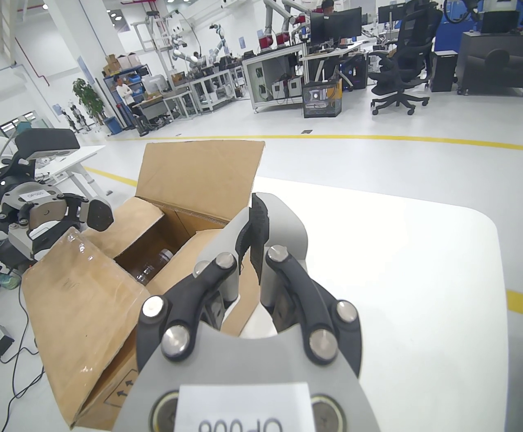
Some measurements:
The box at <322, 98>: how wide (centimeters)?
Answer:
Approximately 45.0 cm.
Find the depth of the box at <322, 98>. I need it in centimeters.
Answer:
Approximately 228.1 cm.
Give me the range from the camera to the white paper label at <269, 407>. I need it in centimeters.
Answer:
Approximately 4.1 cm.
